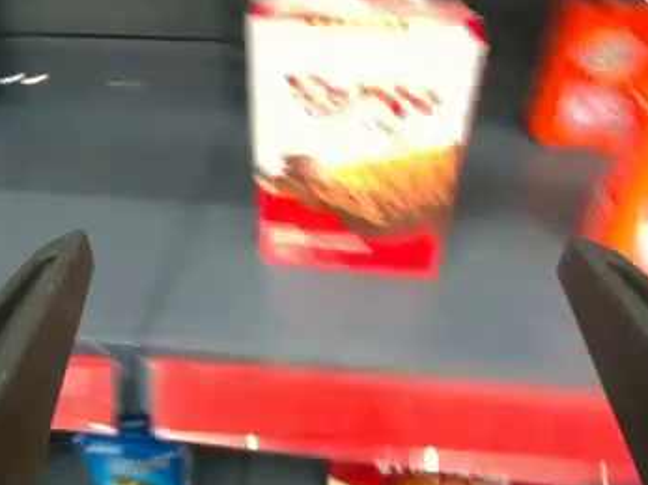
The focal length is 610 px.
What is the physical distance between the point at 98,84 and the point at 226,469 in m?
0.427

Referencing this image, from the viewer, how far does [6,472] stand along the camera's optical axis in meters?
0.082

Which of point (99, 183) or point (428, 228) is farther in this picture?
point (99, 183)

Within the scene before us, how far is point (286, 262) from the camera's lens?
356 millimetres

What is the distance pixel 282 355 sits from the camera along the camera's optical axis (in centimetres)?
29.9

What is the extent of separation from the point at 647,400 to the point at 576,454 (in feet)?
0.697

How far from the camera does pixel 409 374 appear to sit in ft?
0.966

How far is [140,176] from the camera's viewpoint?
0.430m

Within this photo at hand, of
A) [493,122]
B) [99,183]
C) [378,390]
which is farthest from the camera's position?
[493,122]

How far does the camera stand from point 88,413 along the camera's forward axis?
0.298 m

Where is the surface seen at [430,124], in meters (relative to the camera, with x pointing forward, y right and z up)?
(0.303, 0.051, 0.057)

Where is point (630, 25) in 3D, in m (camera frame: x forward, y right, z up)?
(0.464, 0.220, 0.156)

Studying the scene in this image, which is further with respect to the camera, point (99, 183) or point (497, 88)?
point (497, 88)

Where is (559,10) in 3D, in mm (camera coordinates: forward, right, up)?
(491, 179, 178)

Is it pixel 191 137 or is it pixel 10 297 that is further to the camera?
pixel 191 137

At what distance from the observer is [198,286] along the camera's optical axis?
13.24 inches

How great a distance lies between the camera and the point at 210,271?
34.8 centimetres

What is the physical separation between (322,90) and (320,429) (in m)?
0.161

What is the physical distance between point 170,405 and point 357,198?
0.142 metres

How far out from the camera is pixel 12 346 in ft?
0.297

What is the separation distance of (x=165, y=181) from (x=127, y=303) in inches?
4.98

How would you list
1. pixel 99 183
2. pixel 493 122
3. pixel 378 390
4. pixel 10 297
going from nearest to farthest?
pixel 10 297
pixel 378 390
pixel 99 183
pixel 493 122

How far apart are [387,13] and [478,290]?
0.154 m
